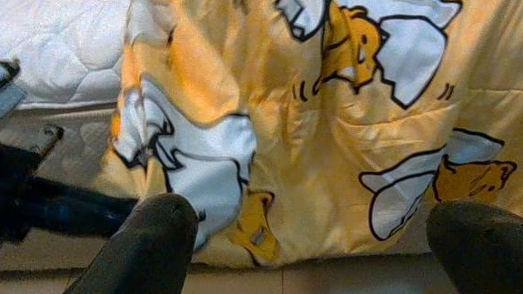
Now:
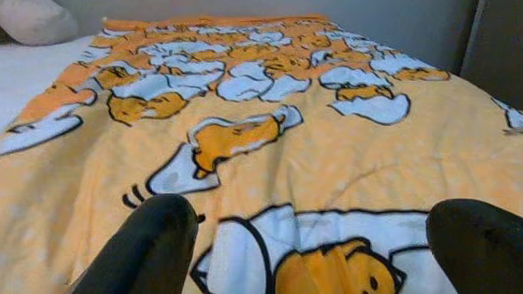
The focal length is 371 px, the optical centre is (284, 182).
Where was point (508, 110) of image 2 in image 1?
out of view
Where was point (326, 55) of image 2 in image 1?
out of view
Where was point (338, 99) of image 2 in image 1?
out of view
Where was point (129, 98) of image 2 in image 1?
out of view
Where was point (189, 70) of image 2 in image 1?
out of view
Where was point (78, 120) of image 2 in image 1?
out of view
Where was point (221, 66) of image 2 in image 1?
out of view
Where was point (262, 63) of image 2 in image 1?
out of view
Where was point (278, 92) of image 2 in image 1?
out of view
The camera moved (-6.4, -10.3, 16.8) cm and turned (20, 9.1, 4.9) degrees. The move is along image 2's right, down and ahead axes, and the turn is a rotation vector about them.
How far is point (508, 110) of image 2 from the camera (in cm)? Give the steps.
Match in image 1: out of view, so can't triangulate
Depth by eye ≈ 56.4 cm
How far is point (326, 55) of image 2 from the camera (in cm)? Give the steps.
Match in image 1: out of view, so can't triangulate
Depth by eye ≈ 86.3 cm
